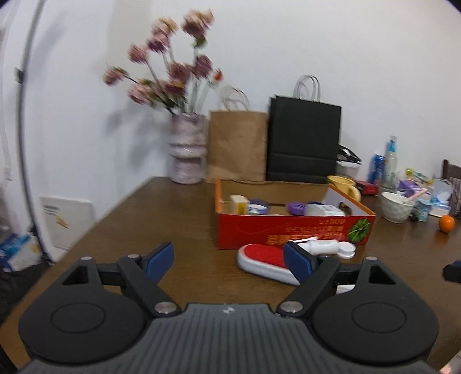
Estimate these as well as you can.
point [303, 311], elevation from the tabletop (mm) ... 164
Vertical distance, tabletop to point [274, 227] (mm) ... 50
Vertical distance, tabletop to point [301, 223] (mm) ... 57
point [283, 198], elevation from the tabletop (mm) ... 23
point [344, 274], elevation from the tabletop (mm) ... 155
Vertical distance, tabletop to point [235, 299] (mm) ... 0
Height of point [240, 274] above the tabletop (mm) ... 0
